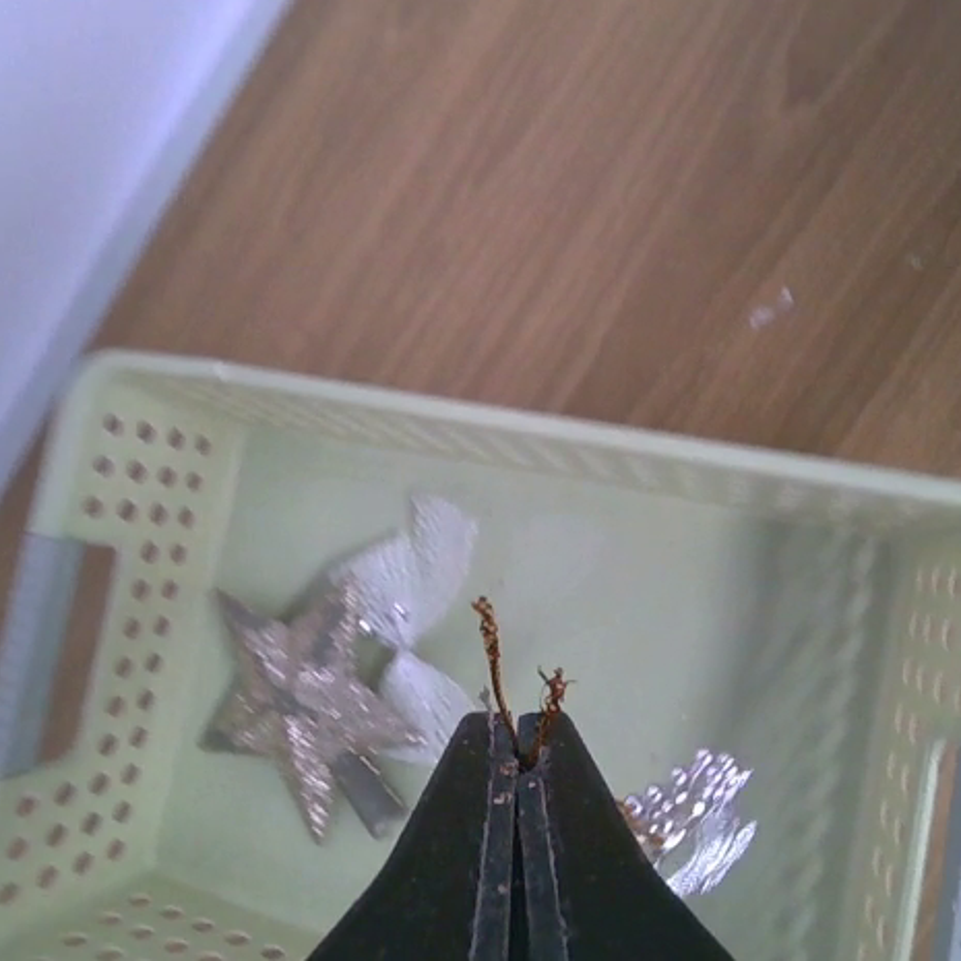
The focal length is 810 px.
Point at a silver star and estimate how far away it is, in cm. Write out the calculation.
Pixel: (298, 707)
Endpoints: (304, 612), (316, 841)
Size in pixels = √((316 - 304)² + (841 - 612)²) = 229 px
Actual size ≈ 8.7 cm
Depth = focal length × actual size / size in pixels = 810 × 8.7 / 229 = 30.8 cm
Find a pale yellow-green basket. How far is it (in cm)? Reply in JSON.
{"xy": [827, 621], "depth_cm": 28.0}
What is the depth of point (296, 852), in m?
0.315
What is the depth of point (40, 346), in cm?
40.1
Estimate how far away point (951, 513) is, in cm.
20.7
